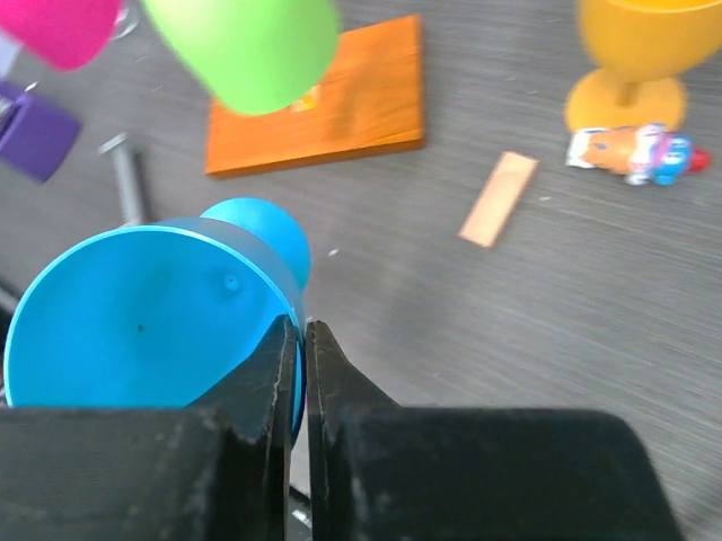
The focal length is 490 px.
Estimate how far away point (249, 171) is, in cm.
47.7
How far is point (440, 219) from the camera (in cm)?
39.9
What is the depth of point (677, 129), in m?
0.343
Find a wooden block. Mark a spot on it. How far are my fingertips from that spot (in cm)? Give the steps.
Where the fingertips would meet: pixel (300, 327), depth ≈ 14.9 cm
Wooden block: pixel (512, 174), depth ≈ 37.0 cm
Ahead = object depth - fingertip depth = 37.0 - 14.9 = 22.1 cm
Right of the fingertips ≈ 15.7 cm
Down from the fingertips ≈ -9.1 cm
Straight-line distance = sqrt(ahead^2 + right^2 + down^2) = sqrt(22.1^2 + 15.7^2 + (-9.1)^2) = 28.6 cm
